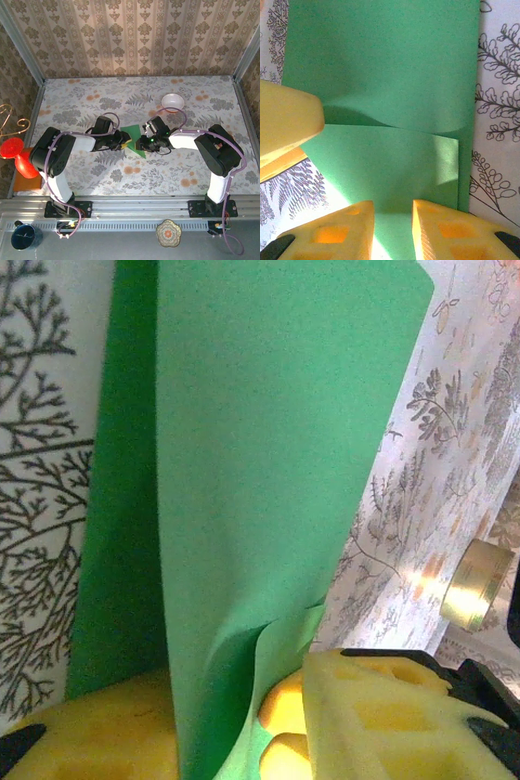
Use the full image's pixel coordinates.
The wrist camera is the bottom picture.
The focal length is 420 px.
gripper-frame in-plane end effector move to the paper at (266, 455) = right by 0.2 cm; up by 4.7 cm
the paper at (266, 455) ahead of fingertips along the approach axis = 1.2 cm
